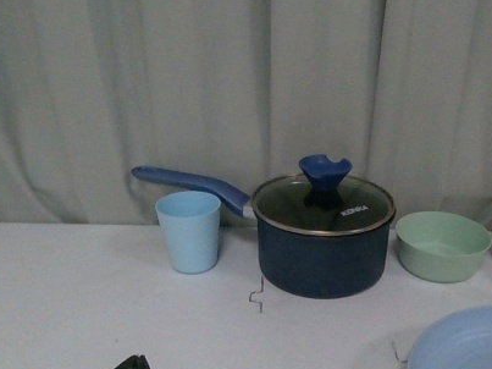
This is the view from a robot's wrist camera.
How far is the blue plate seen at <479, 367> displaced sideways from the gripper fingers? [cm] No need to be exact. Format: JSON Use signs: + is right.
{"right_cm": 16}

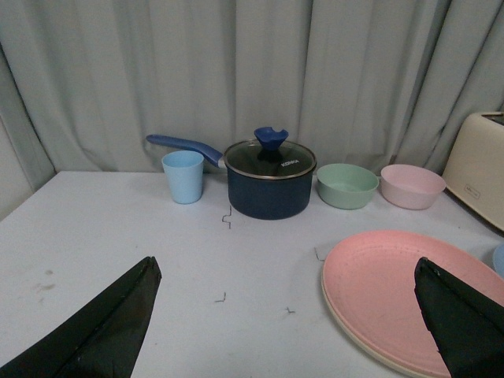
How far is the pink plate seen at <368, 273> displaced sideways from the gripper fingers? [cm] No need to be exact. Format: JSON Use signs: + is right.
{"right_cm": 15}

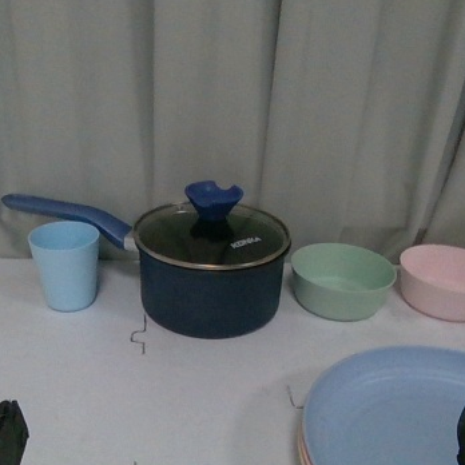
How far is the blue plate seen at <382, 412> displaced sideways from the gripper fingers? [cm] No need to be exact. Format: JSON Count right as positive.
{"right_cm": 16}

